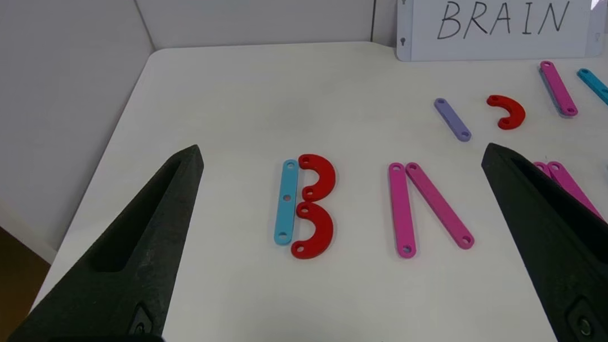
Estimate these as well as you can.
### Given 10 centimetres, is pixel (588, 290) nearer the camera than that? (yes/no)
Yes

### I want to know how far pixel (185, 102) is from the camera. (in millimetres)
567 millimetres

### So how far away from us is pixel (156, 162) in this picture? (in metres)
0.492 metres

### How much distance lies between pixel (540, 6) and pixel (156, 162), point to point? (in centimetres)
62.5 centimetres

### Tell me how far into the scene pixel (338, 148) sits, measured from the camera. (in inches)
18.9 inches

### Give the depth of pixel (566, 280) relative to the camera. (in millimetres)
80 millimetres

